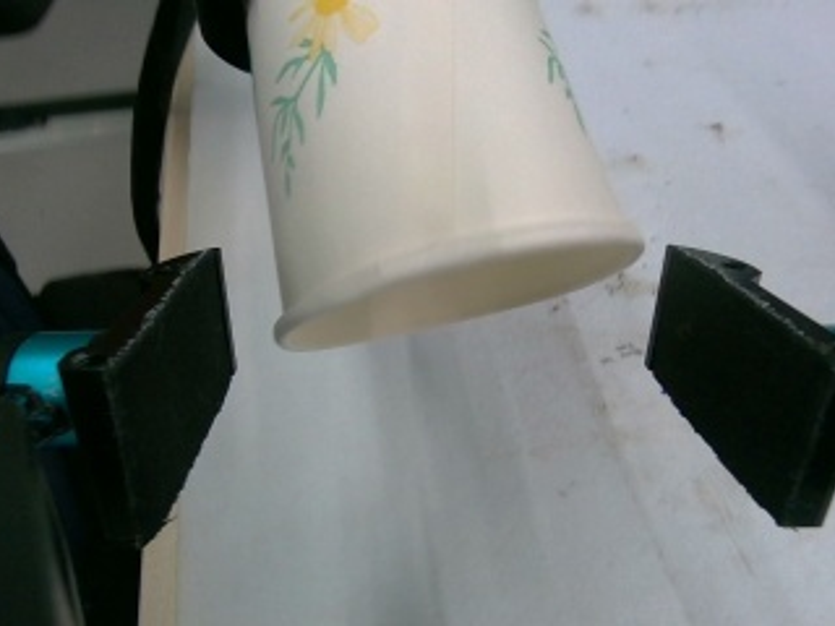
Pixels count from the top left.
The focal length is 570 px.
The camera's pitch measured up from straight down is 35 degrees.
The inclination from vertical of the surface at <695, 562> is 90 degrees.
